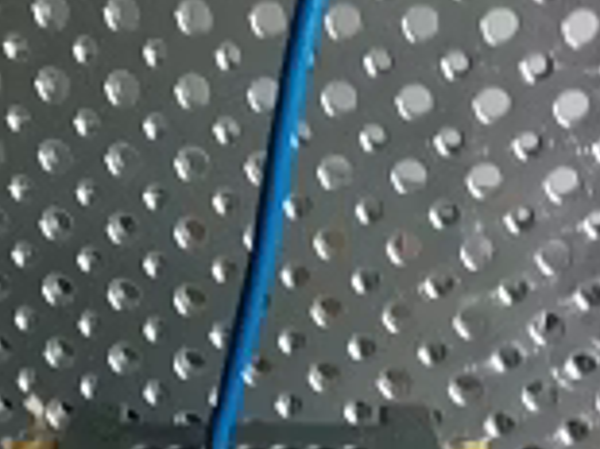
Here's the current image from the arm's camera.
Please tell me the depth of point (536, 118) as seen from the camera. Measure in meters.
It's 0.311 m away.

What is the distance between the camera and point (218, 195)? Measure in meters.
Depth: 0.327 m.

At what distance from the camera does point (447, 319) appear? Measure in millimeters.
About 327 mm from the camera.

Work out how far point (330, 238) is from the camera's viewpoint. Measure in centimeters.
About 32.8 cm.

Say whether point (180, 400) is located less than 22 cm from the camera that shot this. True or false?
false

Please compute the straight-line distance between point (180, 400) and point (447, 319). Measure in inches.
I'd say 3.3 in.

